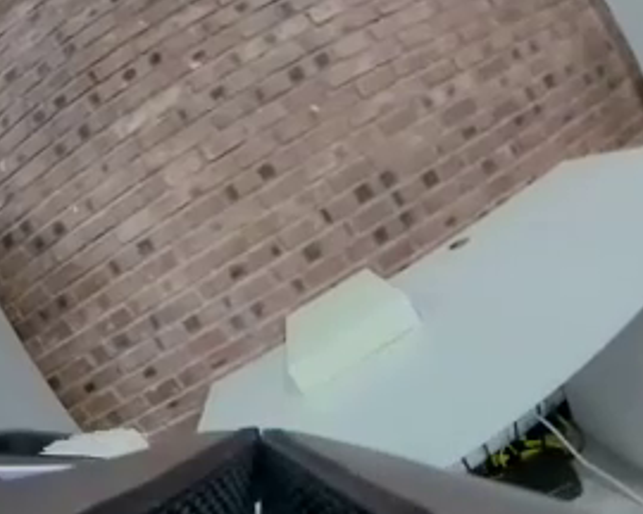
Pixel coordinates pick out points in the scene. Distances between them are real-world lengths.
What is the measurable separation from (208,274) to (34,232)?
1.641ft

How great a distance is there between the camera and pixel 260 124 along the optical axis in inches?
33.44

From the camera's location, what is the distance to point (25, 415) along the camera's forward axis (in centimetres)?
62.5

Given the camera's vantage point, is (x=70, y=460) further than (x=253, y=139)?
No

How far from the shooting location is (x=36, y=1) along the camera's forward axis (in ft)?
2.296

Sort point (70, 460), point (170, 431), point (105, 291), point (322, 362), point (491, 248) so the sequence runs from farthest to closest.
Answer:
point (170, 431) > point (105, 291) > point (491, 248) > point (322, 362) > point (70, 460)

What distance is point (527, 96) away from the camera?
38.07 inches

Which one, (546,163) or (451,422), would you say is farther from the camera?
(546,163)

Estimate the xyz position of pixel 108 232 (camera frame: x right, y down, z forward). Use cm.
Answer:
(-54.0, -6.3, 81.0)

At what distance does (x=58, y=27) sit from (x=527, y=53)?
137.5cm

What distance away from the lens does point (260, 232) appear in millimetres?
876

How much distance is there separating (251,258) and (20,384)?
666mm

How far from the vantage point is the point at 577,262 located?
20.51 inches

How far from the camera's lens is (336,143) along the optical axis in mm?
886

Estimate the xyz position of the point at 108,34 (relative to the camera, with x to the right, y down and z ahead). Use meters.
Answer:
(-0.551, -0.601, 0.755)

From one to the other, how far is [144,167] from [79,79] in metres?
0.316

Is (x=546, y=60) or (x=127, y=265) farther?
(x=546, y=60)

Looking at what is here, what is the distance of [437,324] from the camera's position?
1.984ft

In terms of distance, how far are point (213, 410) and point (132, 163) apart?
2.080 ft

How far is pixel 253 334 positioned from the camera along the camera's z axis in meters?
0.898

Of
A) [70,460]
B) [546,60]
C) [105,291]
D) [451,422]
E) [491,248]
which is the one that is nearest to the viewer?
[70,460]

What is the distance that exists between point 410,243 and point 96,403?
38.37 inches

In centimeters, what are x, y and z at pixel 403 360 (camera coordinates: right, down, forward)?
(13.1, 16.3, 55.6)
